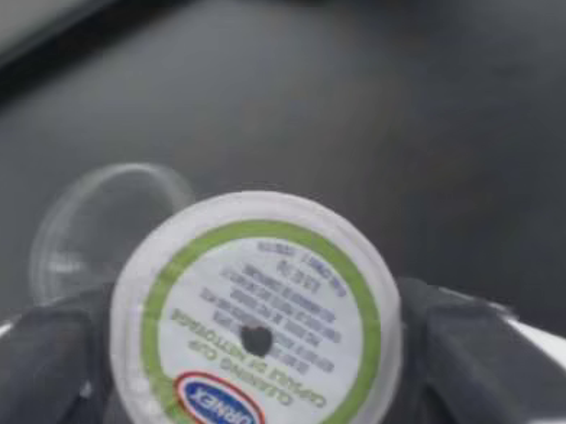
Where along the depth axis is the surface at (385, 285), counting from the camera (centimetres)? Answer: I'd say 12.4 cm.
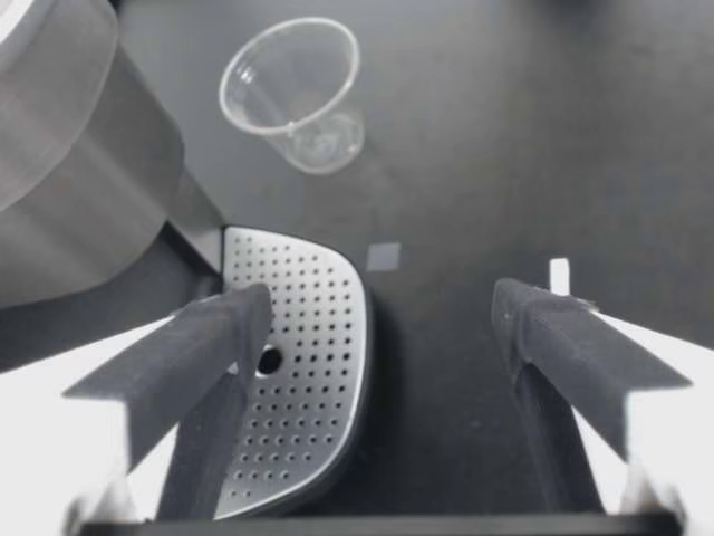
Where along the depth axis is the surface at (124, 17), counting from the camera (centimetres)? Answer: I'd say 62.1 cm.
